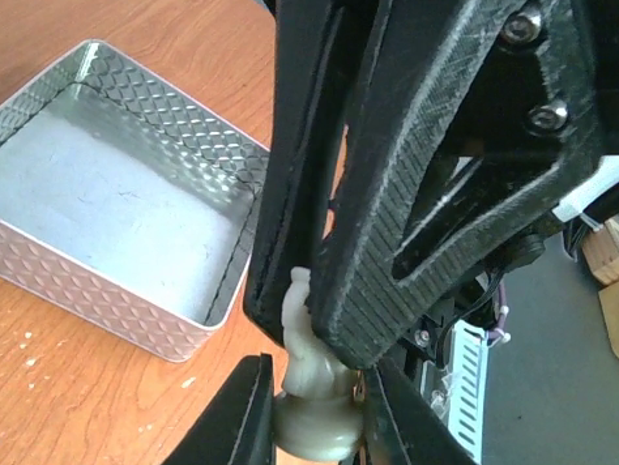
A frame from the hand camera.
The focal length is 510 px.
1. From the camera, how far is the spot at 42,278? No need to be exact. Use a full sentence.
The spot at 42,278 sits 0.28m from the camera.
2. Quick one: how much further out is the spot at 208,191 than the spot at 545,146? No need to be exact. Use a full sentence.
Relative to the spot at 545,146, the spot at 208,191 is further back by 0.31m.
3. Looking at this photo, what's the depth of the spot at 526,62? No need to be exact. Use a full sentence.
The depth at the spot at 526,62 is 0.09m.
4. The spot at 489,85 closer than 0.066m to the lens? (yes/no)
no
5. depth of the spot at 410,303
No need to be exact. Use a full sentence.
By my estimate, the spot at 410,303 is 0.09m from the camera.
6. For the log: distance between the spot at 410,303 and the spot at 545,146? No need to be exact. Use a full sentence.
The segment joining the spot at 410,303 and the spot at 545,146 has a length of 0.05m.
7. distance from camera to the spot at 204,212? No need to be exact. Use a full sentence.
Measured from the camera, the spot at 204,212 is 0.39m away.
